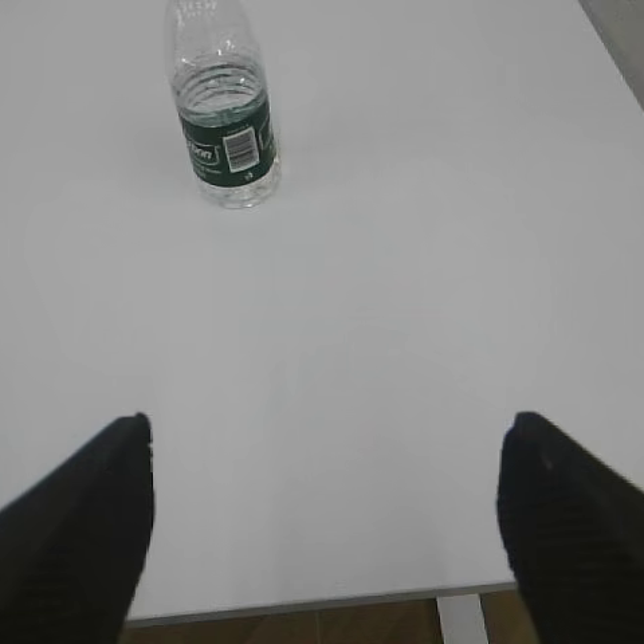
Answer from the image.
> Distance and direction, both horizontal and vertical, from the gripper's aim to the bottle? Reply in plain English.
Correction is 2.1 inches left and 0.3 inches up.
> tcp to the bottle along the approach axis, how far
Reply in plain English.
Approx. 12.3 inches.
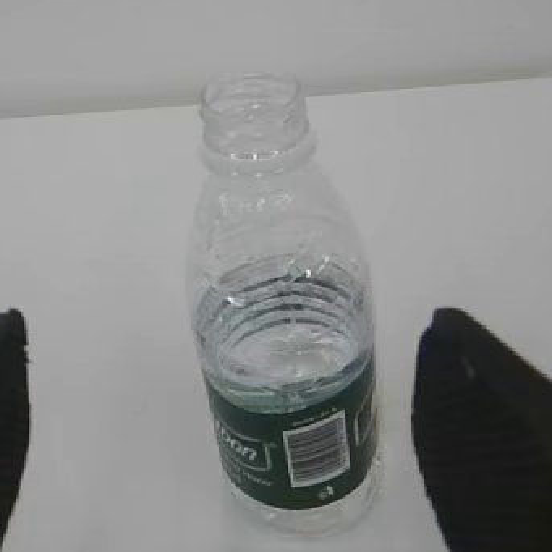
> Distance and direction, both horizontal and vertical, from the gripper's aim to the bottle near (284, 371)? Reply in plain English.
Correction is 0.9 inches right and 3.2 inches down.
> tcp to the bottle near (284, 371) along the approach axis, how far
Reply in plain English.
Approx. 3.7 inches.
